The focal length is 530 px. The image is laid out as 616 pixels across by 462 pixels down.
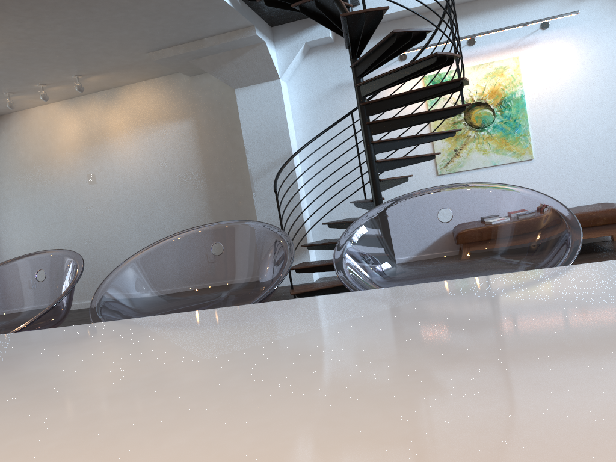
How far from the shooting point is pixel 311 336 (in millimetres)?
704

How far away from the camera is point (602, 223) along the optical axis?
5294 millimetres

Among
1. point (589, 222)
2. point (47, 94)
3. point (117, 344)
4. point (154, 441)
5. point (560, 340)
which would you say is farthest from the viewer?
point (47, 94)

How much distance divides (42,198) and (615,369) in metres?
8.48

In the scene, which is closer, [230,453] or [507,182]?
[230,453]

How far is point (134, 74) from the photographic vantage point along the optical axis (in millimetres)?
6903

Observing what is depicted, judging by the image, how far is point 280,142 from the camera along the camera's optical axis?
21.7ft

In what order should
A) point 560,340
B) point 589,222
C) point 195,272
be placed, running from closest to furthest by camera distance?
1. point 560,340
2. point 195,272
3. point 589,222

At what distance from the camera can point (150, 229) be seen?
294 inches

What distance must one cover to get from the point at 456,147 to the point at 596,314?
6.10 meters

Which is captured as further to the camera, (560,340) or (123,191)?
(123,191)

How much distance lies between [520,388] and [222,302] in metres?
1.13

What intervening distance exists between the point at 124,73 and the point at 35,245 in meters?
3.02

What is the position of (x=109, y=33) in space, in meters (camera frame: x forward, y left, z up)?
(5.31, 1.98, 1.97)

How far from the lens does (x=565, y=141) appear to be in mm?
6139

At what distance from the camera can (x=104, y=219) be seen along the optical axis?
761 centimetres

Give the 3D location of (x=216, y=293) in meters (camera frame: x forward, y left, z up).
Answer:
(1.53, 0.26, -0.18)

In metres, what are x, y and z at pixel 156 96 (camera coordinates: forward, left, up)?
(7.25, 2.06, 1.83)

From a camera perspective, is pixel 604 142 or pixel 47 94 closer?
pixel 604 142

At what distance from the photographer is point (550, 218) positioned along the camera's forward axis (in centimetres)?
119

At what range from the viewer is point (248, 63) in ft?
20.9

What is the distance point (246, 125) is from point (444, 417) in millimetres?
6506

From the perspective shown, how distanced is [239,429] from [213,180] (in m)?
6.89
